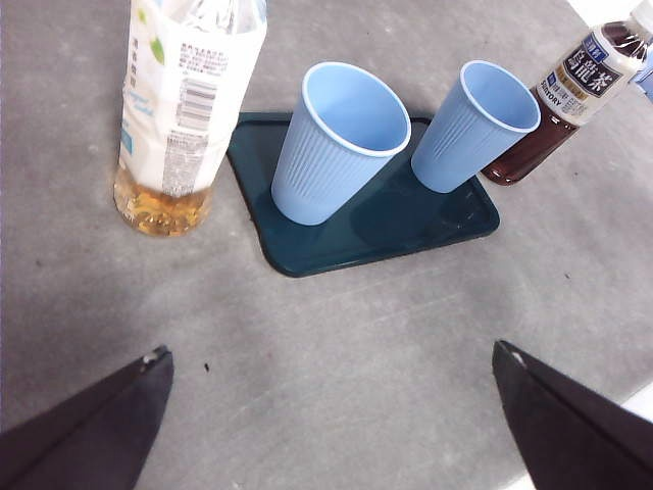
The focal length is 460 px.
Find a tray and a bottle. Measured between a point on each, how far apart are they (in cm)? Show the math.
Tray: pixel (395, 216), depth ~ 43.8 cm
Bottle: pixel (599, 66), depth ~ 39.8 cm
Difference in the image plane ~ 21.1 cm
Depth difference = 43.8 - 39.8 = 4.0 cm
Distance = sqrt(difference in the image plane**2 + depth difference**2) = sqrt(21.1**2 + 4.0**2) = 21.5 cm
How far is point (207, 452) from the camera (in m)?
0.278
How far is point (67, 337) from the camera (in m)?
0.278
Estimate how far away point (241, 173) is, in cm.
38.6
